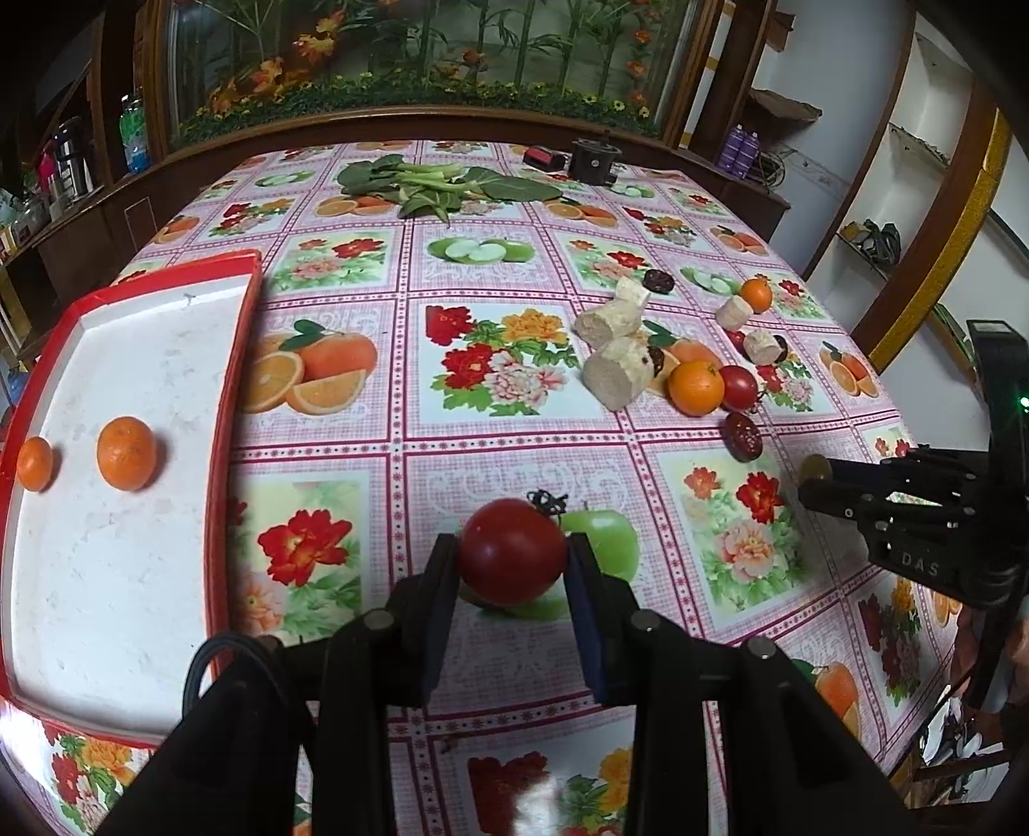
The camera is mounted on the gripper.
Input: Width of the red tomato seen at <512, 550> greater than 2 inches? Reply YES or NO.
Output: NO.
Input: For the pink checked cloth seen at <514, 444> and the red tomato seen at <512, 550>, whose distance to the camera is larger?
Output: pink checked cloth
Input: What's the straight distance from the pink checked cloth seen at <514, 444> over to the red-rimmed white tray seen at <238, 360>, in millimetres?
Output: 151
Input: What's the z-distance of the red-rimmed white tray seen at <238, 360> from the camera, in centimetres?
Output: 16.6
